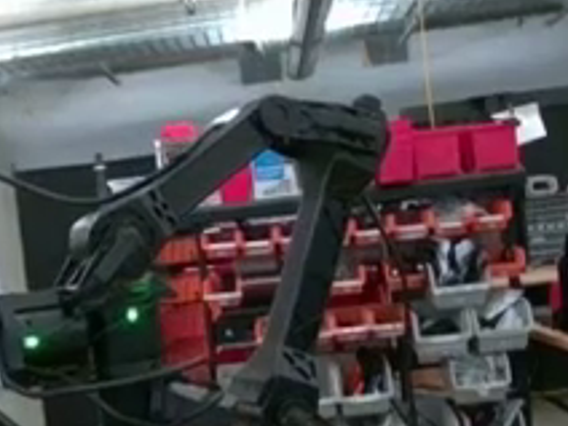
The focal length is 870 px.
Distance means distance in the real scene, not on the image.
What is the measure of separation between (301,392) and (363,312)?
62.28 inches

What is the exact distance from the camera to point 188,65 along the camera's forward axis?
5418 mm

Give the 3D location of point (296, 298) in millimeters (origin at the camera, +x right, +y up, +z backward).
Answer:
(9, -77, -768)

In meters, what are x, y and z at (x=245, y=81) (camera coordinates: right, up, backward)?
(-0.254, 0.784, -5.404)

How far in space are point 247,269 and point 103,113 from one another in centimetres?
323.8

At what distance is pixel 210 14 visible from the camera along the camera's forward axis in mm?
5064

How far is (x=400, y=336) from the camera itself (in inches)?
90.02

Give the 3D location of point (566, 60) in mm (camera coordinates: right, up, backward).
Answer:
(1610, 859, -5336)

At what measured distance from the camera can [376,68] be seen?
5311 mm

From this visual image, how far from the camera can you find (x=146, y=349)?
2.263ft

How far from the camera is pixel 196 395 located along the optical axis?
700 mm

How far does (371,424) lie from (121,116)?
344.5 centimetres

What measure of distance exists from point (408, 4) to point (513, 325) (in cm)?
326.3

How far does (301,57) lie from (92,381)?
4600 mm

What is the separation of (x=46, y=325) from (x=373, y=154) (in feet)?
1.097

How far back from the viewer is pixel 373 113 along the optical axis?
2.643ft

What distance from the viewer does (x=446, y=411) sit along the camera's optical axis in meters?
2.325

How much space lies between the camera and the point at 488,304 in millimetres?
2222
